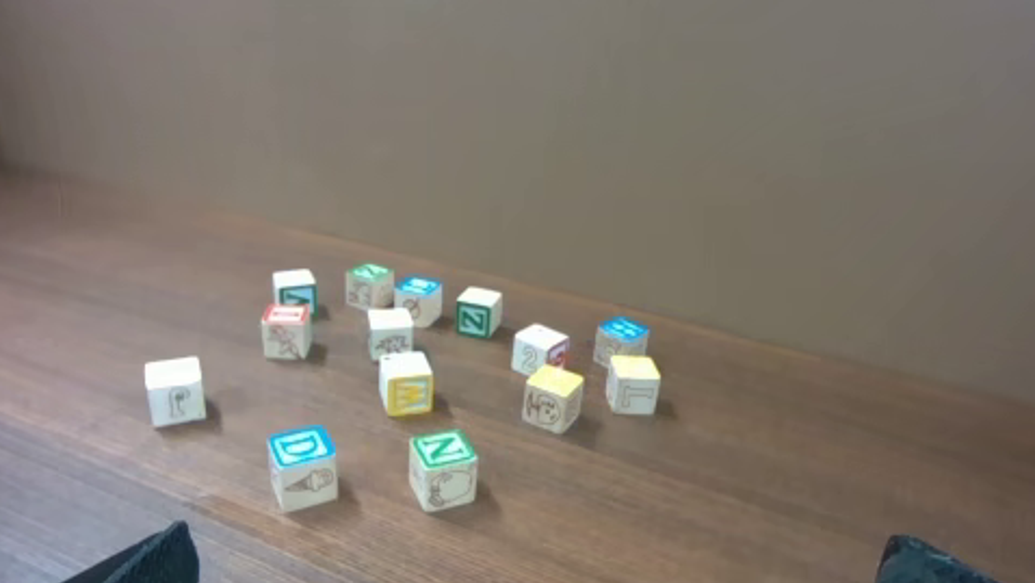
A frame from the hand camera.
The pale numbered cube at [169, 376] has a depth from the camera of 425 millimeters.
From the viewpoint of this photo, the aeroplane cube at [405, 373] is 451 millimeters away.
The pale block at [444, 462] is approximately 38 millimeters in width.
